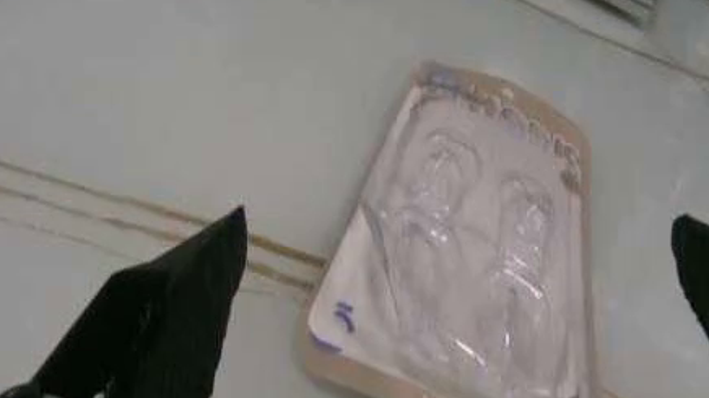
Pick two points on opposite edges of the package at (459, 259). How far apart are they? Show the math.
Physical span ≈ 10.7 cm
Opposite edges: (351, 212), (592, 318)
Span in the image = √((592 - 351)² + (318 - 212)²) = 263 px
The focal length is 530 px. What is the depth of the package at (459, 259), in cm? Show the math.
Depth = focal length × physical span / span in the image = 530 × 10.7 / 263 = 21.6 cm
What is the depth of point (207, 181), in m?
0.221
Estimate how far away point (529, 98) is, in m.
0.313
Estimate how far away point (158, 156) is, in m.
0.223
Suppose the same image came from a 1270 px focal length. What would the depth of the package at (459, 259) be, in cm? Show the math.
Depth = focal length × physical span / span in the image = 1270 × 10.7 / 263 = 51.7 cm
